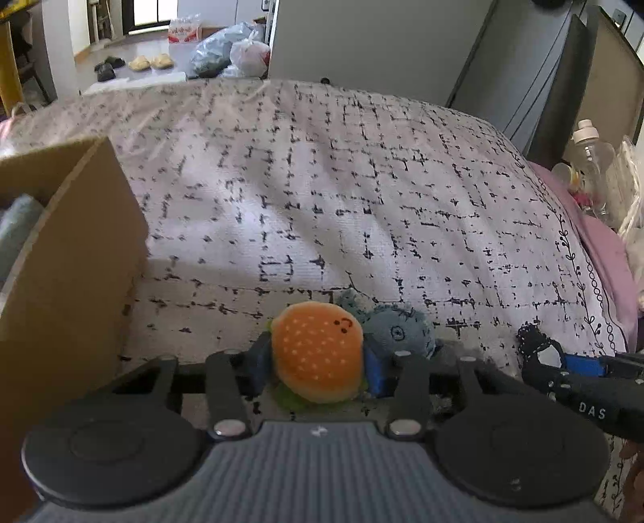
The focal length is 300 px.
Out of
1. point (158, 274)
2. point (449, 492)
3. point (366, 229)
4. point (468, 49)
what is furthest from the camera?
point (468, 49)

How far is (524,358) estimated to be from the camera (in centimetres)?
20.2

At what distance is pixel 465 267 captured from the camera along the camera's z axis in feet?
0.810

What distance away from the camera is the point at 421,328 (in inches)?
6.81

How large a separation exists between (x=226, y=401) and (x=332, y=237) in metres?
0.181

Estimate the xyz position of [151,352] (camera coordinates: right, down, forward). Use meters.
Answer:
(-0.100, 0.050, 0.154)

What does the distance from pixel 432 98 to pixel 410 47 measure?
329 mm

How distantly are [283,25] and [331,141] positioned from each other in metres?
1.111

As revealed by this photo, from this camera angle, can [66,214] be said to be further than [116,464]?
Yes

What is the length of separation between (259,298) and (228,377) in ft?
0.377

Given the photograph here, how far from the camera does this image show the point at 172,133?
0.935ft

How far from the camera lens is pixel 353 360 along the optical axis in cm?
13.3

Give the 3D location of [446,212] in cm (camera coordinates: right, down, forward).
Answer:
(13.1, -5.7, 28.3)

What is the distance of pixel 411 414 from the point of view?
64mm

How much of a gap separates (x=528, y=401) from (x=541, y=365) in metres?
0.185

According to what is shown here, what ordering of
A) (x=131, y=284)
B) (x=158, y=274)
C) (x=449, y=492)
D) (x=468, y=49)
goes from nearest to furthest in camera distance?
(x=449, y=492) < (x=131, y=284) < (x=158, y=274) < (x=468, y=49)

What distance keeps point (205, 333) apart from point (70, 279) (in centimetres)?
9.0

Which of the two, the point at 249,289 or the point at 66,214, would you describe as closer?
the point at 66,214

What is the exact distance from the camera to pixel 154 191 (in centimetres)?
23.4

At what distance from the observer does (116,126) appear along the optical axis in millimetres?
280

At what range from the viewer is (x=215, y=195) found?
0.791 feet

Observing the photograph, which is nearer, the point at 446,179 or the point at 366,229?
the point at 366,229

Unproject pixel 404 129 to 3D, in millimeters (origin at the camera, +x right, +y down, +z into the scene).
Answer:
(113, -182, 351)
